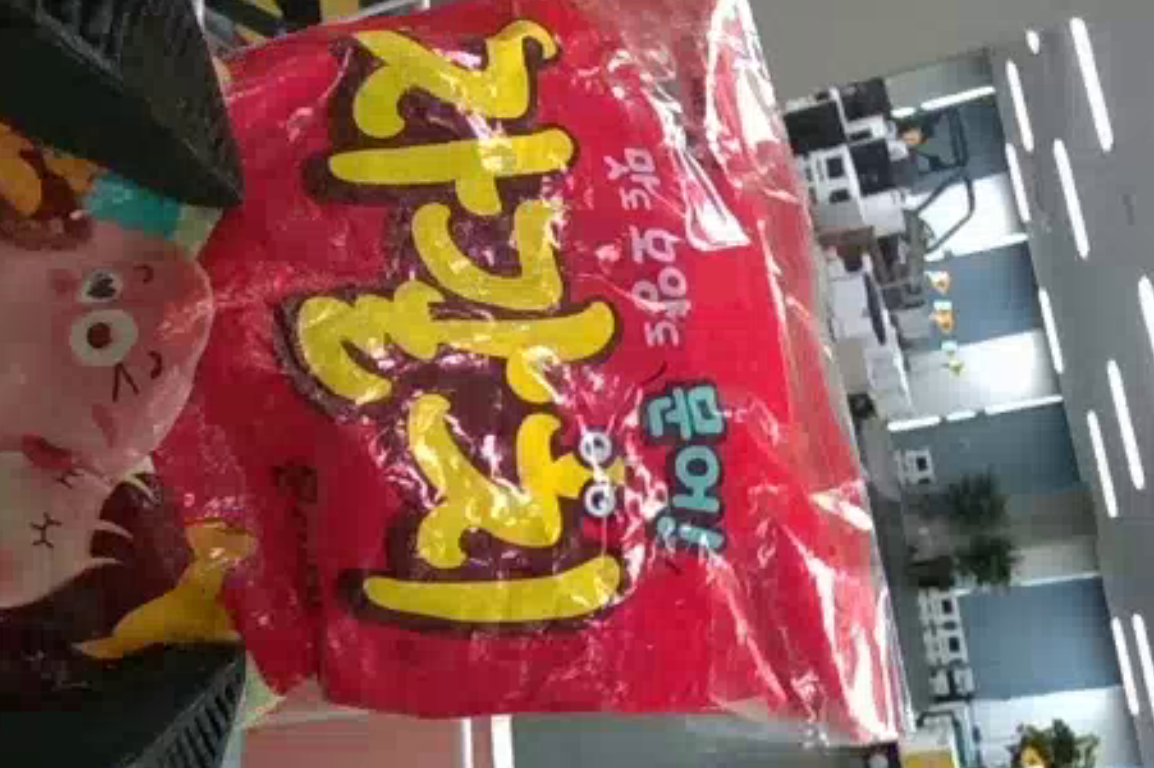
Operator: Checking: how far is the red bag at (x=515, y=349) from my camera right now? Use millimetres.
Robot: 159 millimetres
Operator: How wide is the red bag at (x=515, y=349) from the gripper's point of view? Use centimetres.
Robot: 11.2 centimetres
